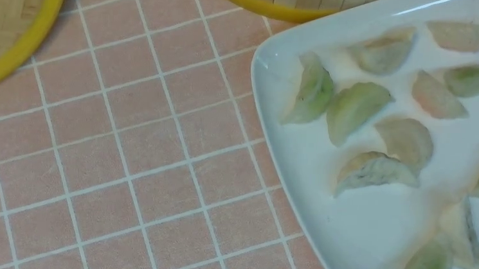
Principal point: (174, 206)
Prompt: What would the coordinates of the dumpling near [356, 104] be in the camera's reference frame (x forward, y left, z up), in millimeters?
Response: (421, -132, 74)

